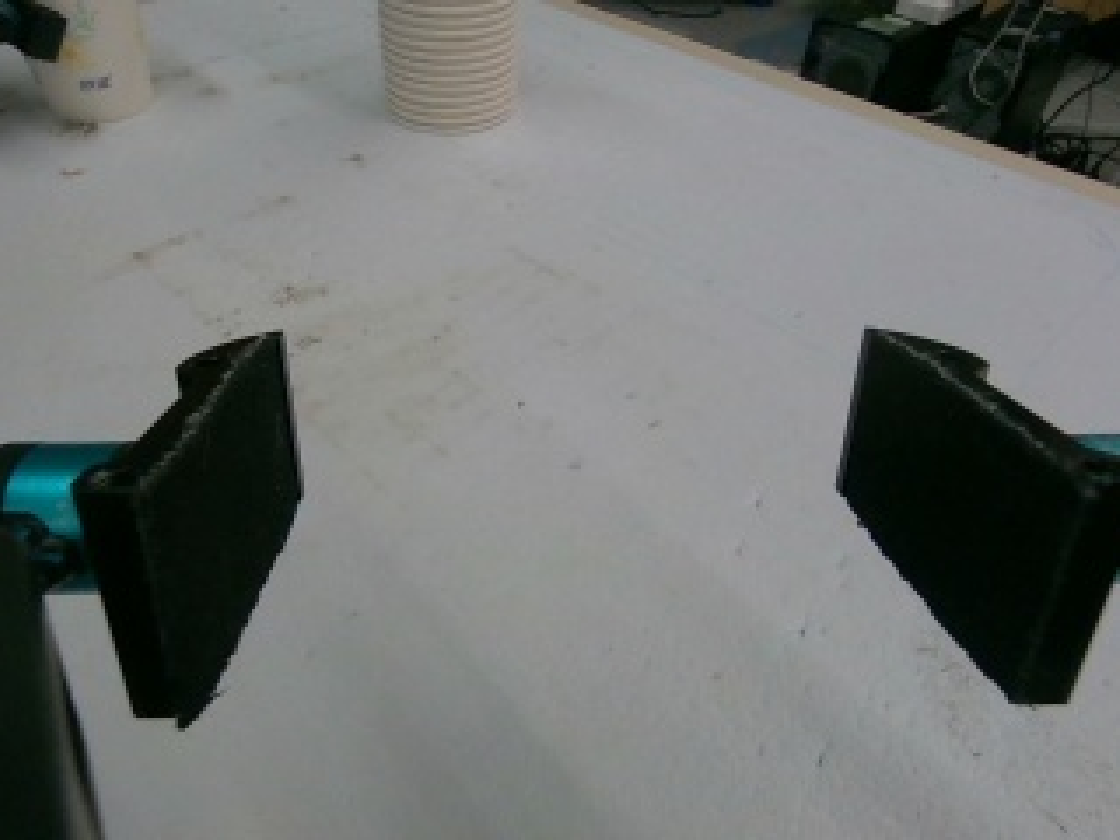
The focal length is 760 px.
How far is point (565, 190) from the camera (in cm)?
36.0
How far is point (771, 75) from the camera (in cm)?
46.6
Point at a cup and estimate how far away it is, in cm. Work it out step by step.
Pixel: (453, 50)
Edge pixels: (386, 66), (516, 66)
Size in pixels = 516 − 386 = 130 px
Actual size ≈ 6.7 cm
Distance from the camera = focal length × actual size ÷ size in pixels = 760 × 6.7 ÷ 130 = 39.2 cm
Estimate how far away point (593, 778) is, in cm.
17.2
